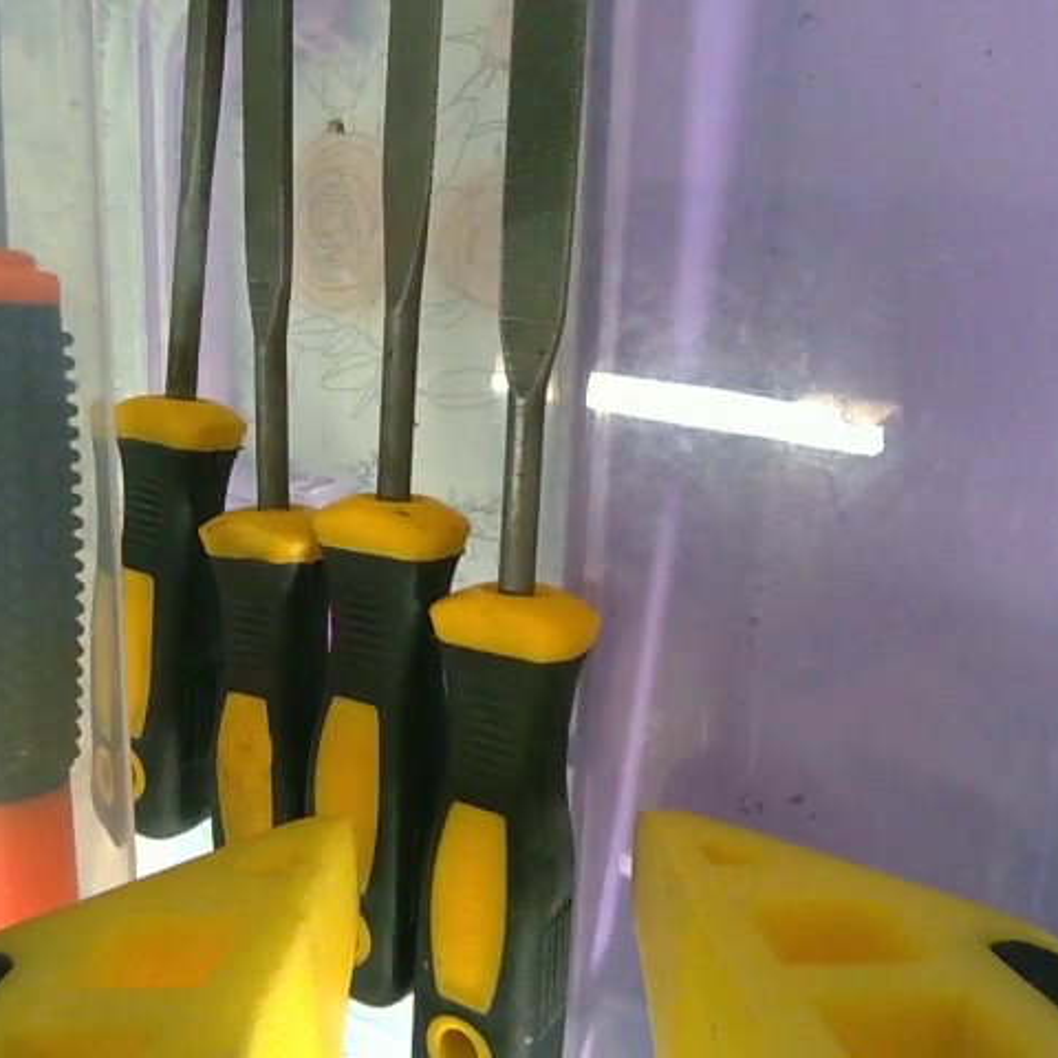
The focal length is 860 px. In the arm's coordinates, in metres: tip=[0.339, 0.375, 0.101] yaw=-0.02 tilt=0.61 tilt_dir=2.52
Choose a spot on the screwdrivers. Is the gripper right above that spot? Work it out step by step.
Screwdrivers: pixel (494, 816)
Spot straight below the gripper: (497, 856)
Error right in the picture ≈ 0.000 m
Error up in the picture ≈ 0.005 m
Picture right, in the arm's axes = (cos(yaw), sin(yaw)) = (cos(-0.02), sin(-0.02)) = (1.000, -0.020)
Picture up, in the arm's axes = (-sin(yaw), cos(yaw)) = (0.020, 1.000)
Move = error right × picture right + error up × picture up = 0.000 × (1.000, -0.020) + 0.005 × (0.020, 1.000) = (0.000, 0.005) m
New position = tip + move = (0.339, 0.375) + (0.000, 0.005) = (0.339, 0.380) m
Length of the move = √(0.000² + 0.005²) = 0.005 m
Lined up (within 0.02 m)? 0.005 < 0.02, so yes
